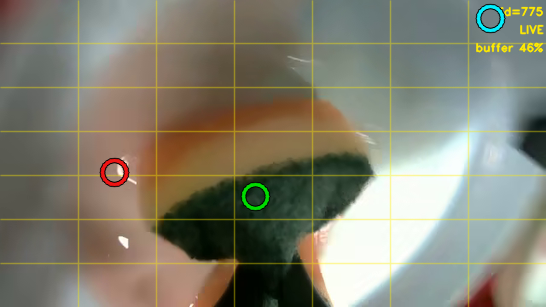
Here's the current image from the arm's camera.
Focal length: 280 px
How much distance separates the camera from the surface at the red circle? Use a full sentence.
The camera sees the surface at the red circle at a depth of 73 mm.
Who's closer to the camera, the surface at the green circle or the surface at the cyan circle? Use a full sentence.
When the surface at the green circle and the surface at the cyan circle are compared by distance to the camera, the closer is the surface at the green circle.
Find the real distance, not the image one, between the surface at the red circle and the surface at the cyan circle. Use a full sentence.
A straight line from the surface at the red circle to the surface at the cyan circle would be 124 mm long.
